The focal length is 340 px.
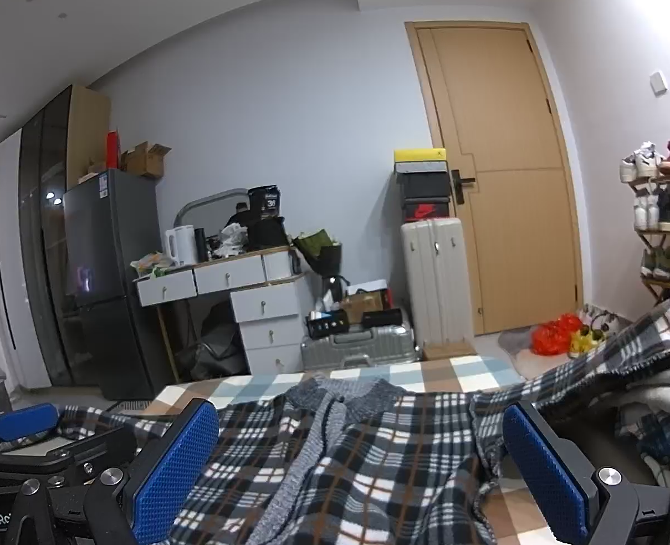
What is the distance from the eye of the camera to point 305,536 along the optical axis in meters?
0.22

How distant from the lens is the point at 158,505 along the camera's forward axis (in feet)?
0.21

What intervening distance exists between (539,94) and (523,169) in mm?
612

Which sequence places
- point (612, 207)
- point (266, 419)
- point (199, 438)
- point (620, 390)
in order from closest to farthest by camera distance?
point (199, 438)
point (620, 390)
point (266, 419)
point (612, 207)

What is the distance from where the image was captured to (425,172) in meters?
1.60

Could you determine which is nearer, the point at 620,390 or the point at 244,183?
the point at 620,390

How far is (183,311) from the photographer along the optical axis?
205.1 cm

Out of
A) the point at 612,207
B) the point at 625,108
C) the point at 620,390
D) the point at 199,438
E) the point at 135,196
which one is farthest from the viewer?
the point at 135,196

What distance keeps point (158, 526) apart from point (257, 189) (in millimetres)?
1690

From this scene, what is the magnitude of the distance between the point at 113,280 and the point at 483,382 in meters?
2.00

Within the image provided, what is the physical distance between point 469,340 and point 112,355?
6.881ft

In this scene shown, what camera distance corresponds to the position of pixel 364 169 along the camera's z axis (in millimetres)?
1984

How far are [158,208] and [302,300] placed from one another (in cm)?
131.3

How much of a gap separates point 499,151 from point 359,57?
3.572ft

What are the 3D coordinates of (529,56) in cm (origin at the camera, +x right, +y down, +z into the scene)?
(132.0, -158.0, 178.3)

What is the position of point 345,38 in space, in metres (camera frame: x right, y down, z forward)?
(0.035, -1.600, 1.937)

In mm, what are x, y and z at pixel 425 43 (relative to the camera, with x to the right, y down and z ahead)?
(564, -1565, 1878)

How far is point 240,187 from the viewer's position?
2073 mm

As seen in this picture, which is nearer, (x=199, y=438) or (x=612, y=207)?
(x=199, y=438)

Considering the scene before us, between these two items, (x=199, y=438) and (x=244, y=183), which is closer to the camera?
(x=199, y=438)

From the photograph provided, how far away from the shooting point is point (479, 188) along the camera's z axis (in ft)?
6.26

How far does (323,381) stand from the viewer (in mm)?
567

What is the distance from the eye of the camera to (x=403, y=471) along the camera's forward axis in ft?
1.01
